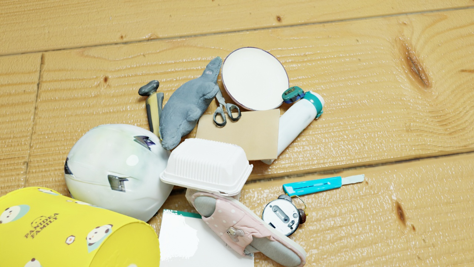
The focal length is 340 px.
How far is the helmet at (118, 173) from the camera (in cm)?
75.1
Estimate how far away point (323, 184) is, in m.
0.803
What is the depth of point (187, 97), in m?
0.797
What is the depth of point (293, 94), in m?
0.862
